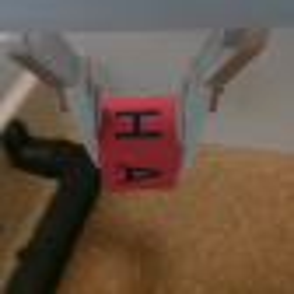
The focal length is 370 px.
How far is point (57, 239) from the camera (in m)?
0.244
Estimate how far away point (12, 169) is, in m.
0.294
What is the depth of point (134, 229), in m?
0.416
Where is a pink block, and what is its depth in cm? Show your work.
Location: (138, 148)
Endpoints: (98, 146), (175, 140)
Size in the image = √((175 − 98)² + (146 − 140)²) = 77 px
Actual size ≈ 3.7 cm
Distance = focal length × actual size / size in the image = 370 × 3.7 / 77 = 17.8 cm
